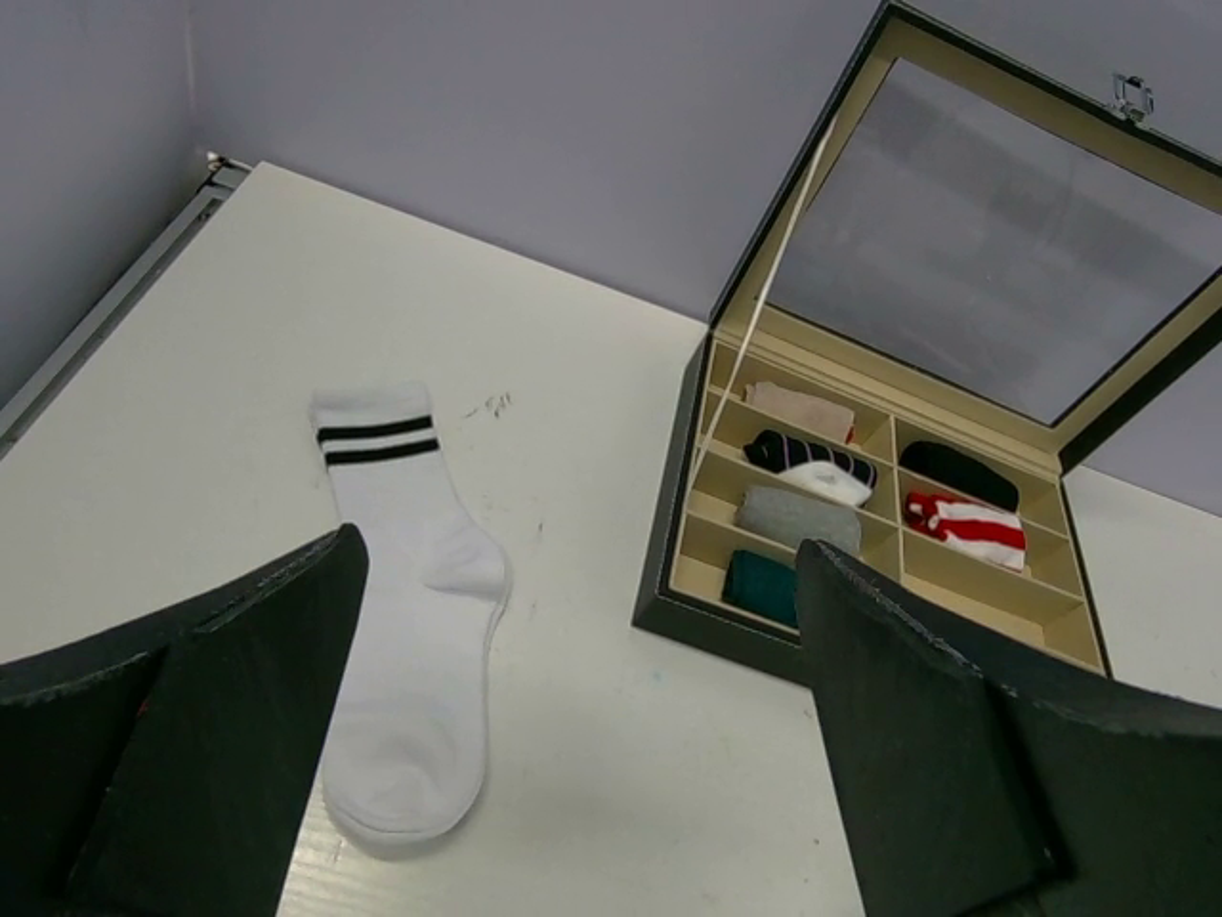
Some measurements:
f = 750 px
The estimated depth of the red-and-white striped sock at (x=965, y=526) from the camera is 0.55 meters.
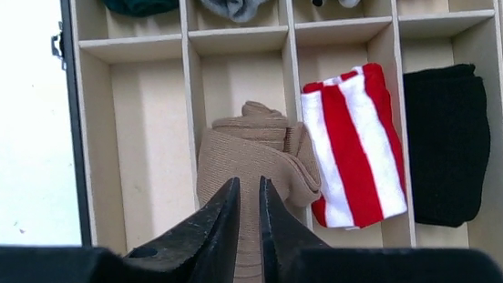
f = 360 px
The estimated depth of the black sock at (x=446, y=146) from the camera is 0.20 meters.
